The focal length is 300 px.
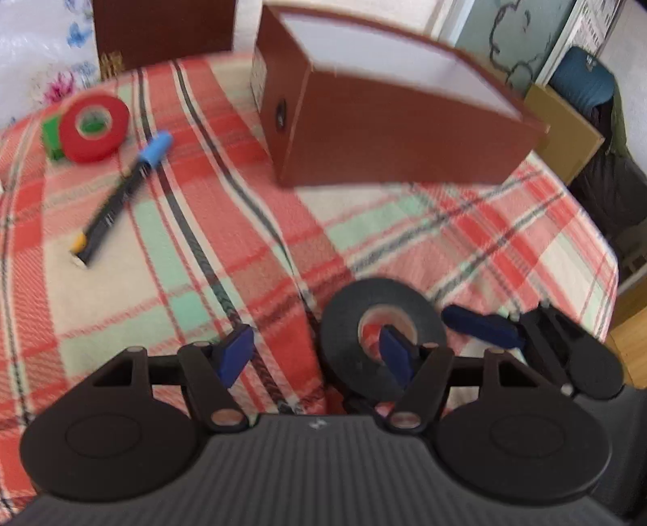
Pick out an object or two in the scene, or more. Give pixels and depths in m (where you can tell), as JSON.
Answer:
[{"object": "red tape roll", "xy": [94, 126], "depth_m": 0.186}, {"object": "cardboard box", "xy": [566, 130]}, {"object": "green box", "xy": [50, 136]}, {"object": "blue cap", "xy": [157, 149], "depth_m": 0.199}, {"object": "brown open box", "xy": [388, 117], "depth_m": 0.176}]

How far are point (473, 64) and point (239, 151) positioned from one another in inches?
12.62

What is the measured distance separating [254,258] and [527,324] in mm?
163

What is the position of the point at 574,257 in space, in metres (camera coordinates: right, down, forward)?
(0.304, -0.004, 0.257)

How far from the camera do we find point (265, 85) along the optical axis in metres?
0.22

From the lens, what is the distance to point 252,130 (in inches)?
9.79

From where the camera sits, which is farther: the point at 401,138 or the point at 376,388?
the point at 401,138

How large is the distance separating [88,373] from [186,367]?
94mm

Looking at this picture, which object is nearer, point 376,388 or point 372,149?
point 376,388

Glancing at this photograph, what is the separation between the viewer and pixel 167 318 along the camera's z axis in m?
0.15

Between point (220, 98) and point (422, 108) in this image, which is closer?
point (422, 108)

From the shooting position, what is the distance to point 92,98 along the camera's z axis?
0.18 meters

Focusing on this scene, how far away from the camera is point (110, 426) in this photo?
0.05 metres

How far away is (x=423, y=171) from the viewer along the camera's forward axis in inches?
9.49

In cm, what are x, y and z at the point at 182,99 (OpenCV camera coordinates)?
(-13.6, -16.6, 25.7)

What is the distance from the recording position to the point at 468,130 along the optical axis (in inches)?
7.89

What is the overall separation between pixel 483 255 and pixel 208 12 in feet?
1.44

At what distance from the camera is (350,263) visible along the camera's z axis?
0.627ft
